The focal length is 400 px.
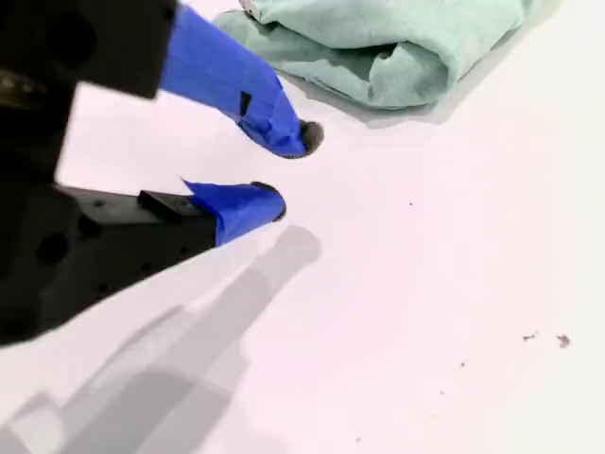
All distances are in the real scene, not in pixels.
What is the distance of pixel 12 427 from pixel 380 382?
13.8 cm

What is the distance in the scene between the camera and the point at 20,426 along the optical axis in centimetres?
15.3

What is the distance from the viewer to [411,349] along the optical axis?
0.414 ft

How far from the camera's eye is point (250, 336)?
5.76 inches

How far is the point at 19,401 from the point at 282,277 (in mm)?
112

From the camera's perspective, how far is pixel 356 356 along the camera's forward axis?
12.9 cm

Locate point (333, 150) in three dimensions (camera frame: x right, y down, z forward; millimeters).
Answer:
(5, -38, 205)

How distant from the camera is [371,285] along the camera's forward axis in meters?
0.144

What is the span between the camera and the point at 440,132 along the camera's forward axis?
0.626 feet

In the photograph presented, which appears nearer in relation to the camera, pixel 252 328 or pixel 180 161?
pixel 252 328

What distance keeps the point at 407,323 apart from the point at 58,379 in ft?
0.443

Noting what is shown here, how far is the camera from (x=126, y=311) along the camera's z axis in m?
0.172

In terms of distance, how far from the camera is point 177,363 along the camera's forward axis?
14.8 centimetres

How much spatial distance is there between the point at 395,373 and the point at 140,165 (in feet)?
0.658

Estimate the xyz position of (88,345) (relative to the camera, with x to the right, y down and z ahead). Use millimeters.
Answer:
(-94, 56, 166)

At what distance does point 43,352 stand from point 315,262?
4.70 inches

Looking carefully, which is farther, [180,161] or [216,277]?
[180,161]

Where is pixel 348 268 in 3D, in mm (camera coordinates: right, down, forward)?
(9, 20, 152)

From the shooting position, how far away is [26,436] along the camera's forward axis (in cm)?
15.0

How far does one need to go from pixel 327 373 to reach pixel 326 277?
3.7 centimetres

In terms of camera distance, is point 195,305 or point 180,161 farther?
point 180,161
